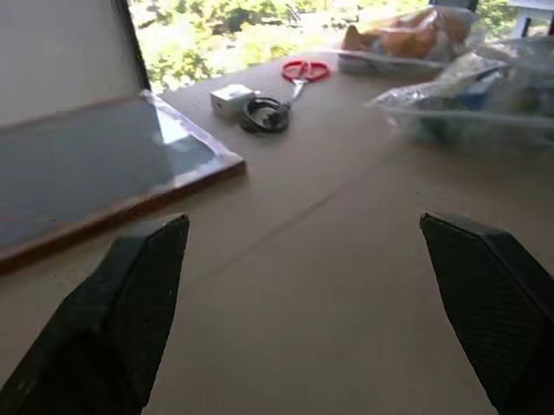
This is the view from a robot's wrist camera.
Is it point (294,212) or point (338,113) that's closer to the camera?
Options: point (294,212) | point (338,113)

point (294,212)

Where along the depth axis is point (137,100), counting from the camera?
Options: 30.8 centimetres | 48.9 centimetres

48.9 centimetres

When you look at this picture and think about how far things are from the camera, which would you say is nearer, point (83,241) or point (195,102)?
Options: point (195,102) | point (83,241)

point (83,241)

